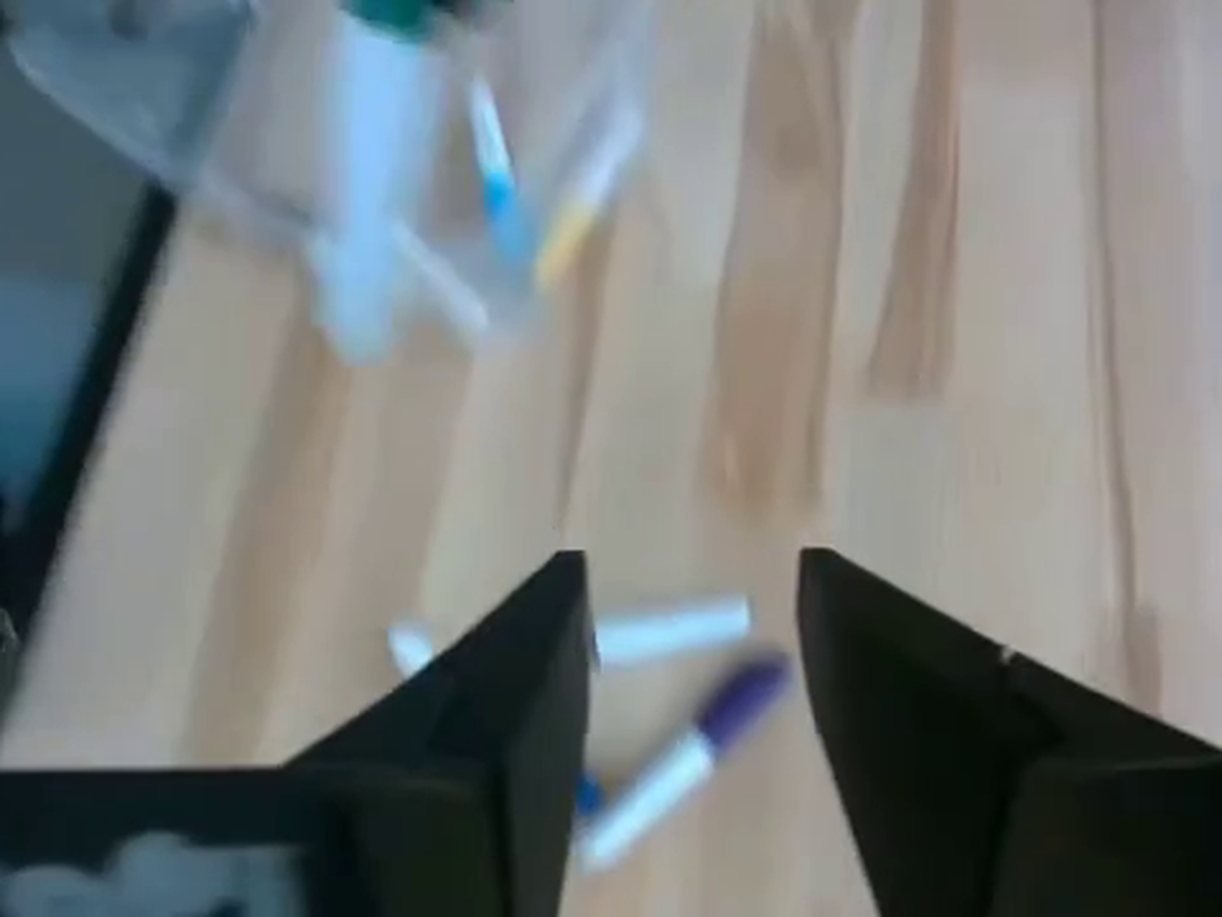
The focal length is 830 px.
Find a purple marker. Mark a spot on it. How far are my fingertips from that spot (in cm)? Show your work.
Where the fingertips would meet: at (713, 595), depth: about 10.9 cm
Purple marker: at (752, 689), depth: about 26.5 cm
Ahead = object depth - fingertip depth = 26.5 - 10.9 = 15.6 cm
Right of the fingertips: about 2.8 cm
Down from the fingertips: about 5.7 cm
Distance = sqrt(ahead^2 + right^2 + down^2) = sqrt(15.6^2 + 2.8^2 + 5.7^2) = 16.8 cm
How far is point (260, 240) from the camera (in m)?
0.342
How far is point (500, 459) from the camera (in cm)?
30.3
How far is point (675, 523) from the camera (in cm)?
28.9
